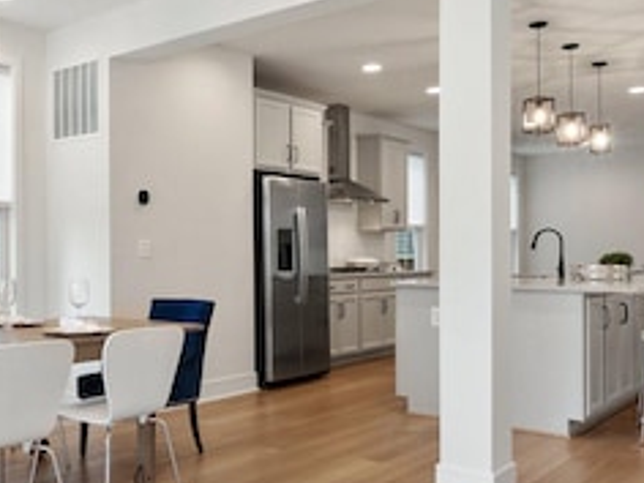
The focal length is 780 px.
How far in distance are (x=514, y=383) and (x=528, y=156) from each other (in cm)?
811

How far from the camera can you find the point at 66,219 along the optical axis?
542 centimetres

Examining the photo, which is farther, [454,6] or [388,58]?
[388,58]

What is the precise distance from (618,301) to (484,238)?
2.30 metres

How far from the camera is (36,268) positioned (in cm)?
537

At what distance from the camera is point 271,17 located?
4555mm

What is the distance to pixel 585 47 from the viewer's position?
6559 mm

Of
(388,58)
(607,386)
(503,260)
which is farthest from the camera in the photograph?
(388,58)

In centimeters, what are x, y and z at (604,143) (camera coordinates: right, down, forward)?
(215, -75, 659)

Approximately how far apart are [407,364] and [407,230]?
14.1ft

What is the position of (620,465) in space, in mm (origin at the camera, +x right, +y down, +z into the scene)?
(1545, 1202, 4389)

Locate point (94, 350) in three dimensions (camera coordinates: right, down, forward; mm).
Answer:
(-1023, 488, 3318)

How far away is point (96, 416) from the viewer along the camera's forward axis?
317 centimetres

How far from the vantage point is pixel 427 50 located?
21.0ft

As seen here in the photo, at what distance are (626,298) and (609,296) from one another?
18.2 inches

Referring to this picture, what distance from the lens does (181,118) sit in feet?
19.1

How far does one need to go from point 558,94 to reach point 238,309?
4112 millimetres

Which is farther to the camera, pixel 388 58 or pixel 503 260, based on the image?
pixel 388 58

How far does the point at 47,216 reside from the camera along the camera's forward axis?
5493 mm

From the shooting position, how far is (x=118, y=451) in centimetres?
434

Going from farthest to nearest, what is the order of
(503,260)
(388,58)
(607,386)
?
(388,58), (607,386), (503,260)

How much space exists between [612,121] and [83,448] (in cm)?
821
